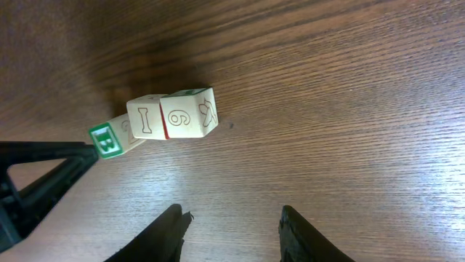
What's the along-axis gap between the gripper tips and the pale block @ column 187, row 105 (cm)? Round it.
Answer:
8 cm ahead.
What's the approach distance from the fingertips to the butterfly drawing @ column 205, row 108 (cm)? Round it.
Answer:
About 9 cm along the axis.
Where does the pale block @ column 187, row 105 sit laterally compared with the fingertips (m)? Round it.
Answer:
Just about 0.03 m left.
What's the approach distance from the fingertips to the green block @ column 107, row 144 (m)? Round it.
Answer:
Estimated 0.10 m.
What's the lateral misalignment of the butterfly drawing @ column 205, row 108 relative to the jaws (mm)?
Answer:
It's 18 mm left.
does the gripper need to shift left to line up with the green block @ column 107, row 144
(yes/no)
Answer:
Yes.
